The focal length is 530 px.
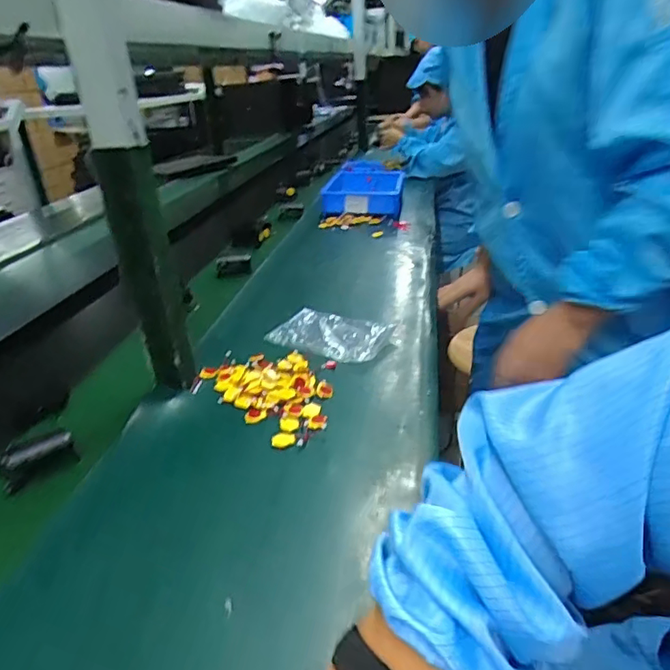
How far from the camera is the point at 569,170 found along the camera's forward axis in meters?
0.628

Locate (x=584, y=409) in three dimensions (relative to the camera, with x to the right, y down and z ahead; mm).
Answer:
(122, 36, 258)

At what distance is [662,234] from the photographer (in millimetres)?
547

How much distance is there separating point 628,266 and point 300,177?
5.533ft

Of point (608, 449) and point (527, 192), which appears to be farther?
point (527, 192)

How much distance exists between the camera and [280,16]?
138.7 centimetres

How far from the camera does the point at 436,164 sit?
1.962 metres

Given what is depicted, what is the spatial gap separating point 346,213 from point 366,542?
110.5 cm

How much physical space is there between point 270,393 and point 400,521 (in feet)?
1.232

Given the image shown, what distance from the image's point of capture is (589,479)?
243 mm

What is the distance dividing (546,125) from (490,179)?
0.108 metres

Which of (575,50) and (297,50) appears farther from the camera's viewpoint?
(297,50)

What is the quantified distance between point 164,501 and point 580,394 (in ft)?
1.362

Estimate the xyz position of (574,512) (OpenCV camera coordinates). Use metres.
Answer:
(0.111, 0.082, 0.245)

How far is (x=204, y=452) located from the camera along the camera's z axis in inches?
23.10

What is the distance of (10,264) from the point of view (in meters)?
1.892

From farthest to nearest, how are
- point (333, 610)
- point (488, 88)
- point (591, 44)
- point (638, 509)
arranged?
point (488, 88)
point (591, 44)
point (333, 610)
point (638, 509)

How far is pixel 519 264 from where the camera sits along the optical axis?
74.5cm

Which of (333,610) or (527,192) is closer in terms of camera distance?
(333,610)

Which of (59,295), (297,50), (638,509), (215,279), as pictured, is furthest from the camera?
(59,295)

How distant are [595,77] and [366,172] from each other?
1.217 metres

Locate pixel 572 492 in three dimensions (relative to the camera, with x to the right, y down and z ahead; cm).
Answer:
(11.1, 7.4, 24.7)

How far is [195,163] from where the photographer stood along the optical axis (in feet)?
8.213
